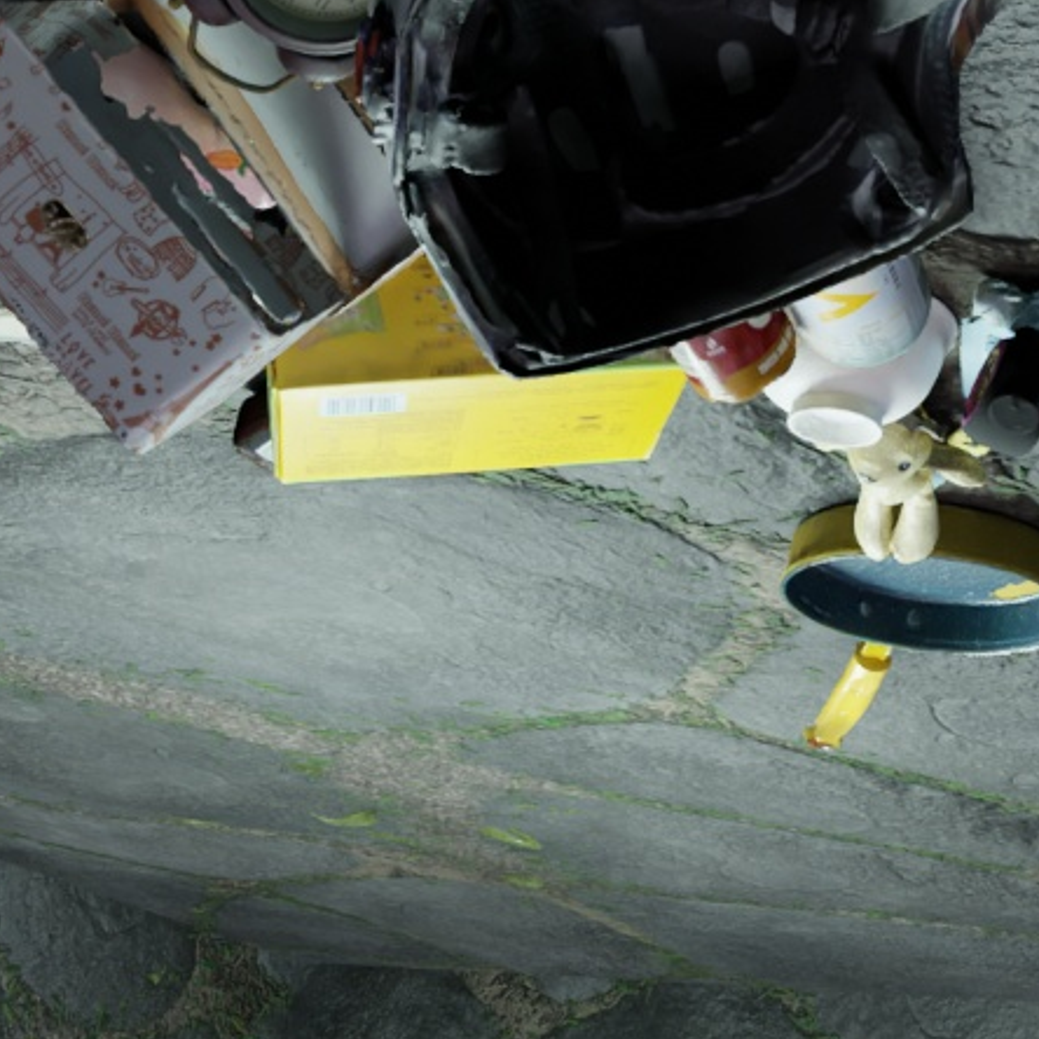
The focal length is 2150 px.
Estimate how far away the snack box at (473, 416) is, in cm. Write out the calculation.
Edges: (266, 400), (685, 376)
Actual span ≈ 21.9 cm
Span in pixels = √((685 − 266)² + (400 − 376)²) = 420 px
Distance = focal length × actual span ÷ span in pixels = 2150 × 21.9 ÷ 420 = 112.1 cm
